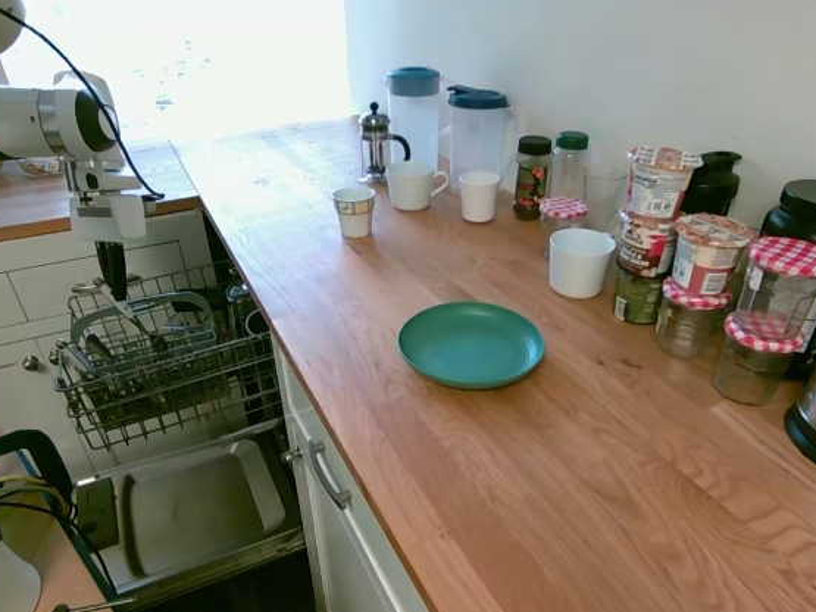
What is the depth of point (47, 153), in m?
0.809
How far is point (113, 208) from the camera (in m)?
0.859
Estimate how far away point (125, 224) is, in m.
0.870
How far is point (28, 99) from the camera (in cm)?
77.4
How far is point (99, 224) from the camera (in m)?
0.913
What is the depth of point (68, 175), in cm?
88.7
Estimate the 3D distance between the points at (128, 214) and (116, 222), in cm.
2.2
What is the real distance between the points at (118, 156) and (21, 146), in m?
0.142
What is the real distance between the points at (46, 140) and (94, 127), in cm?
6.5
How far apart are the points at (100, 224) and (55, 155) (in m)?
0.125
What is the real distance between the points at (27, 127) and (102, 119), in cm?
9.3
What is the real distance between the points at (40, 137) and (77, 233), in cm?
23.2
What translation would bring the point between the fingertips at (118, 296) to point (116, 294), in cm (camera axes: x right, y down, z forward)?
0.5, -0.2, -1.3
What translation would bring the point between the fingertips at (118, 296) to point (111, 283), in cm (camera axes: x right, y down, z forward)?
-0.2, -2.1, -1.8
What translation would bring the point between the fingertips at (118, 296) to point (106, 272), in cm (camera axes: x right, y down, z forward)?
-1.1, -3.8, -1.5
